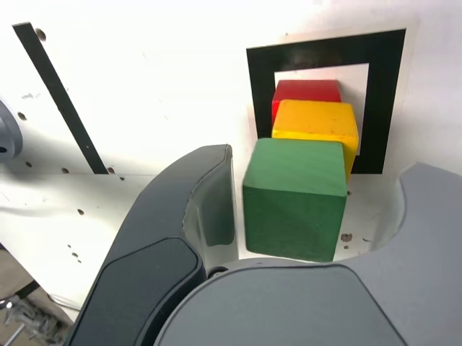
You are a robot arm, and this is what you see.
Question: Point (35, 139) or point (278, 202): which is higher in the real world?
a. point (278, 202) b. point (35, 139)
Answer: a.

